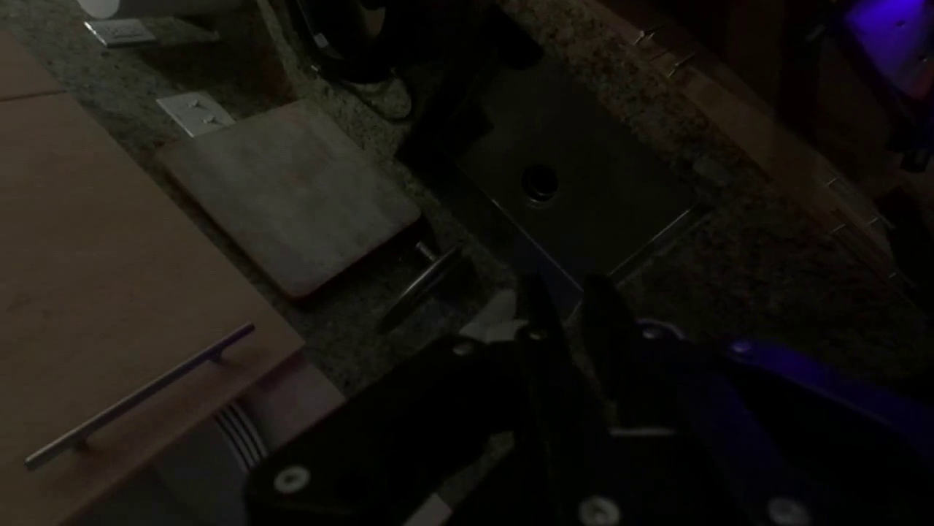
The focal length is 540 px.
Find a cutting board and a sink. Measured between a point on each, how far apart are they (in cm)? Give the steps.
Cutting board: at (292, 197), depth ≈ 107.2 cm
Sink: at (584, 197), depth ≈ 114.8 cm
Gap in the image plane ≈ 60.1 cm
Depth gap = 114.8 − 107.2 = 7.6 cm
Straight-line distance = √(gap in the image plane² + depth gap²) = √(60.1² + 7.6²) = 60.6 cm
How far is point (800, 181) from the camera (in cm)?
91.7
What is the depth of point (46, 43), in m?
1.08
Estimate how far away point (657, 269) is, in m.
0.98
